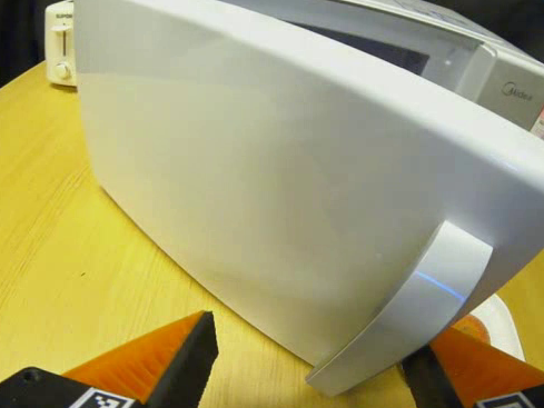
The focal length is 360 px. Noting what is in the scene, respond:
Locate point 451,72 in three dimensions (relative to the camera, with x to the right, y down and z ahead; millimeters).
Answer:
(136, -113, 229)

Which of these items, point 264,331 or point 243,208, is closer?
point 243,208

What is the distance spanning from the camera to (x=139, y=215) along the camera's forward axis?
28.3cm

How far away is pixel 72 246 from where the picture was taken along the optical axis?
0.946 feet

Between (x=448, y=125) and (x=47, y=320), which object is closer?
(x=448, y=125)

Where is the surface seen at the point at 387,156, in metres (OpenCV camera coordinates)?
(0.034, -0.016, 0.100)

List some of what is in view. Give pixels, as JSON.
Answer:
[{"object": "door handle", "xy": [407, 306]}]

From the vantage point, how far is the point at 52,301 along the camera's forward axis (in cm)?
24.2

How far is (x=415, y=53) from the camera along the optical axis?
225 millimetres

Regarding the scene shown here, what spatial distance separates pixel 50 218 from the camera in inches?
12.02

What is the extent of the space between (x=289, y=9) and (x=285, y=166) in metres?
0.16

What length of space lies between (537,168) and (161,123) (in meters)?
0.17

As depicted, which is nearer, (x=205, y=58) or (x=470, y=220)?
(x=470, y=220)

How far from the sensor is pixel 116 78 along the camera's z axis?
18.9 cm

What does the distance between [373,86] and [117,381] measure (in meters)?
0.13

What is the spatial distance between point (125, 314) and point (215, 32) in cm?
23.8

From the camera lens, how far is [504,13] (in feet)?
1.54

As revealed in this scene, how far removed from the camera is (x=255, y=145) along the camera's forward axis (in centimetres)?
13.7
